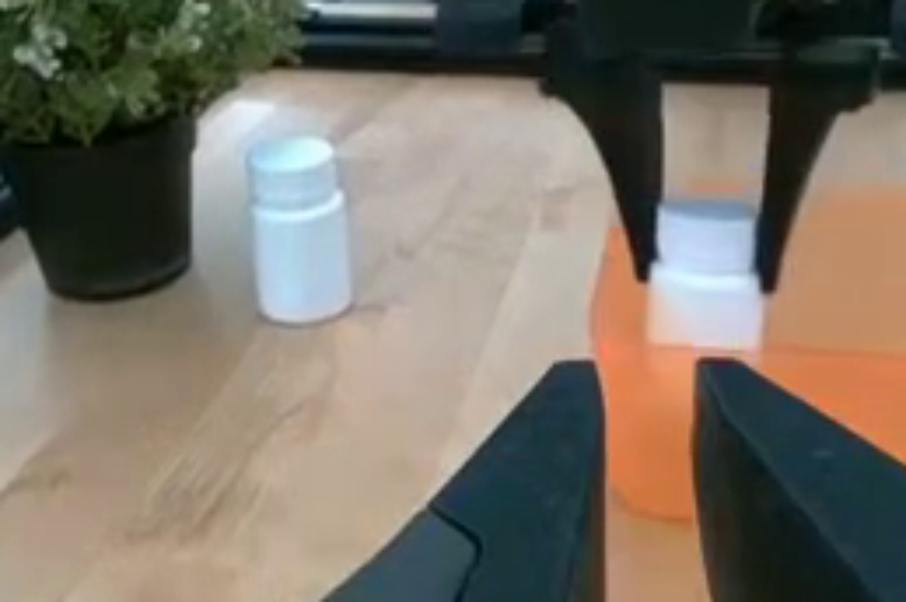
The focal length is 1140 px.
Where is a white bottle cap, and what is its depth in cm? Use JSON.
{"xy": [295, 162], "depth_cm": 44.4}
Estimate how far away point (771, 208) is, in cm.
36.3
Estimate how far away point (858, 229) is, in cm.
41.7
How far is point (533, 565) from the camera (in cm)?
6.6
